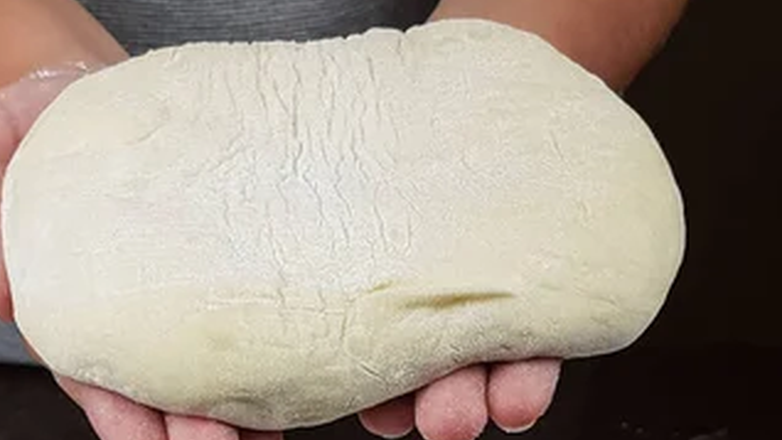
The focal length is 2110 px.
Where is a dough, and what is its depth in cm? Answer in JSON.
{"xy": [333, 222], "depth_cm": 69.2}
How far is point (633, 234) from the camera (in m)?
0.72
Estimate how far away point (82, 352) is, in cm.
70.5
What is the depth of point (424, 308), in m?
0.69
